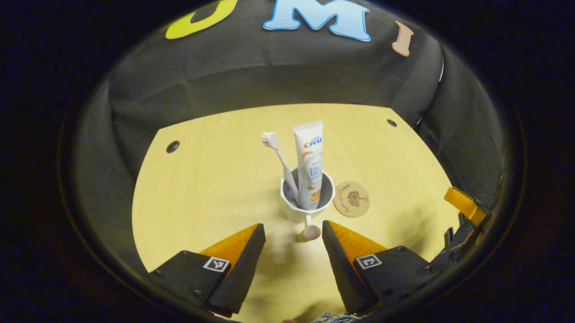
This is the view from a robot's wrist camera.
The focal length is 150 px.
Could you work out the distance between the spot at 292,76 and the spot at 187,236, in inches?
22
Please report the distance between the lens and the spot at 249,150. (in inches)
13
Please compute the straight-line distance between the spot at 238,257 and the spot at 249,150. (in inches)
11
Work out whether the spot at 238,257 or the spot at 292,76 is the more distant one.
spot at 292,76
